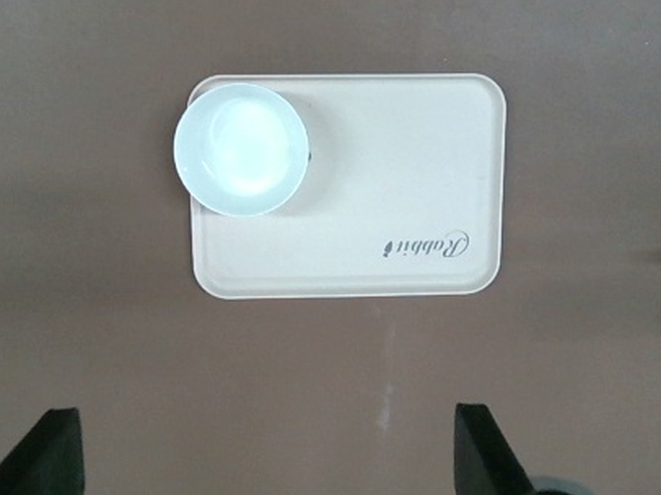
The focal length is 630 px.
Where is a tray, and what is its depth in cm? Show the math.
Location: (404, 189)
Opposite edges: (348, 75), (348, 295)
Apparent size = 295 - 75 = 220 px
True size ≈ 21.9 cm
Distance = focal length * true size / apparent size = 630 * 21.9 / 220 = 62.7 cm
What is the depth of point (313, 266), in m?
0.63
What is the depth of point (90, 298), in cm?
63.1
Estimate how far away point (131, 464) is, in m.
0.66
